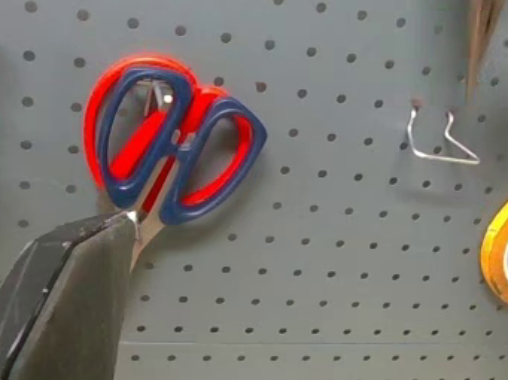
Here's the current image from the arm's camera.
Input: Looking at the picture, what's the actual width of the scissors at [145, 178] (millimetres)?
Output: 84
Input: distance from camera to the bare metal hook at [472, 158] (millimetres)?
Output: 390
Input: What's the as-the-crow-flies distance from the scissors at [145, 178] to the bare metal hook at [472, 158] (millimetres)?
Output: 211
